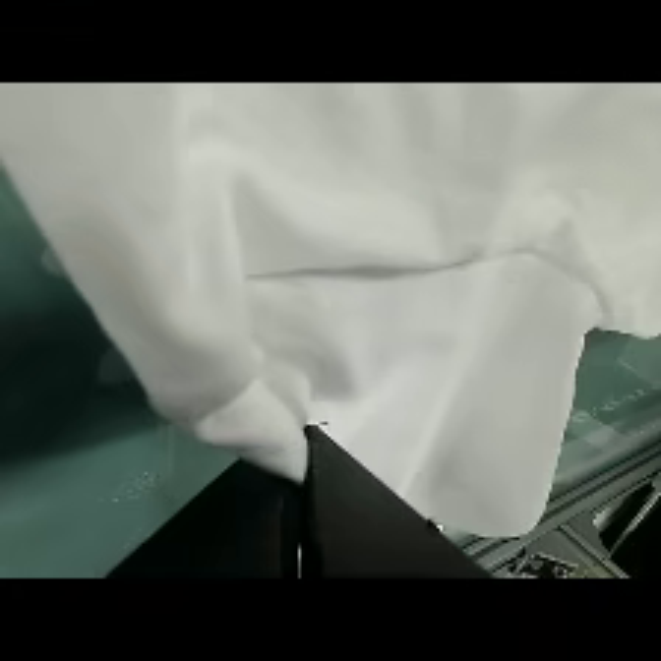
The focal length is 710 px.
- which farther the point at (x=630, y=506) or the point at (x=582, y=494): The point at (x=630, y=506).
- the point at (x=647, y=500) depth estimate: 0.538 m.
- sensor-to-point at (x=647, y=482) distance: 0.507 m.
